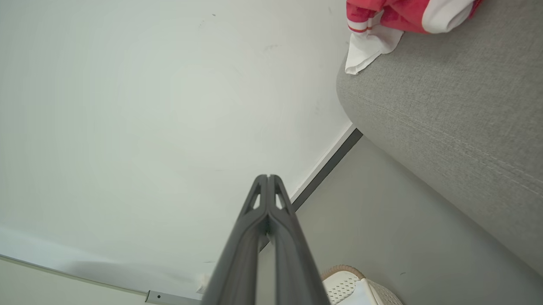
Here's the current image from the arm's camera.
Of the spot at (94,19) and the spot at (408,84), which is a longer way from the camera?
=> The spot at (94,19)
Range to the spot at (148,125)? A rough figure will do.
=> 0.66 m
What's the depth to the spot at (35,88)? A rough figure will do.
=> 0.56 m
Looking at this photo, what's the depth of the spot at (327,192)? A rough figure will do.
=> 0.80 m
Using depth, how far is the spot at (250,108) from the spot at (35,88)? A rough figure will do.
=> 0.61 m
